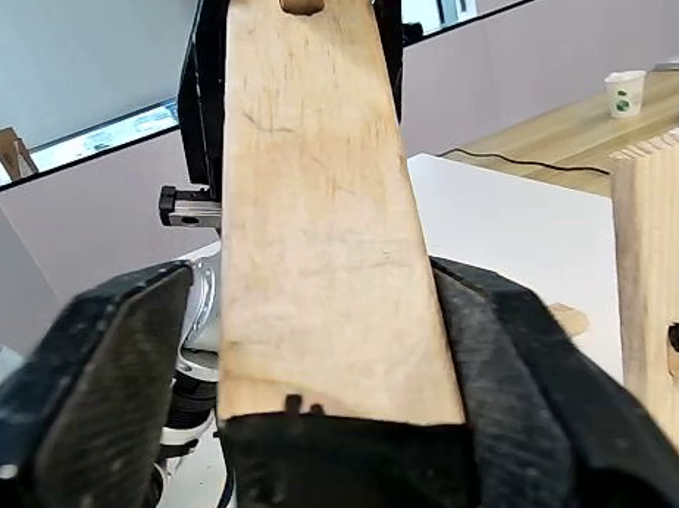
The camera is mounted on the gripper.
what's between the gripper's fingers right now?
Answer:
it's holding a flat, pale wooden piece.
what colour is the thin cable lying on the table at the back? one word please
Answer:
black
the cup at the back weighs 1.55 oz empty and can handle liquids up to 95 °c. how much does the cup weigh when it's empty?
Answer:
1.55 oz
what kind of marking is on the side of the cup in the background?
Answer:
small green printed marks
Depth of point (385, 354) from the viewer? Reply in plain English.
Answer:
That's 0.074 m.
